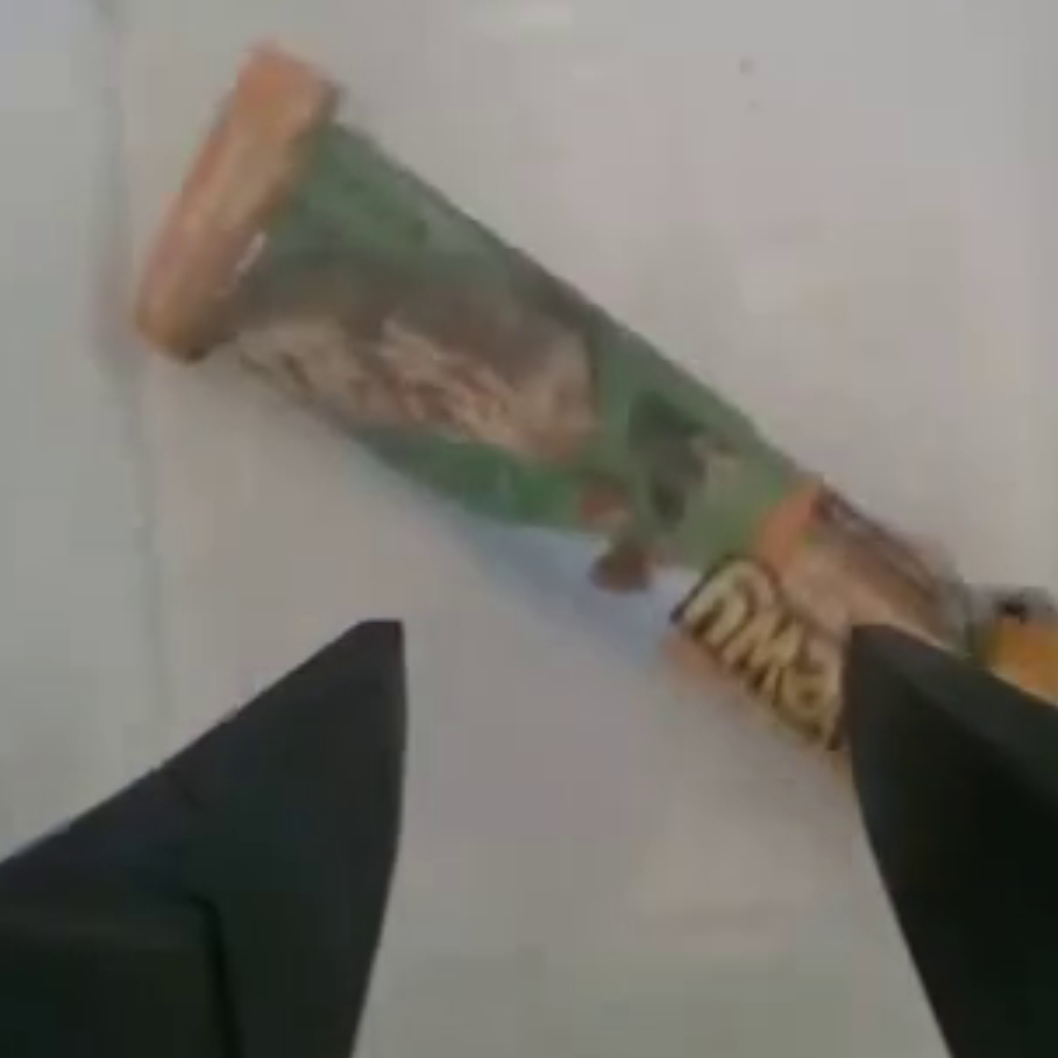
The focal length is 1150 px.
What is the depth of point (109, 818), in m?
0.07
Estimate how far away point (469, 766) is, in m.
0.16
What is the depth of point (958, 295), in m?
0.16
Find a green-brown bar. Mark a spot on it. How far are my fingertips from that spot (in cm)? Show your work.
Where the fingertips would meet: at (627, 711), depth ≈ 10.9 cm
Green-brown bar: at (553, 410), depth ≈ 14.1 cm
Ahead = object depth - fingertip depth = 14.1 - 10.9 = 3.2 cm
Right of the fingertips ≈ -0.6 cm
Down from the fingertips ≈ -3.2 cm
Straight-line distance = √(ahead² + right² + down²) = √(3.2² + (-0.6)² + (-3.2)²) = 4.6 cm
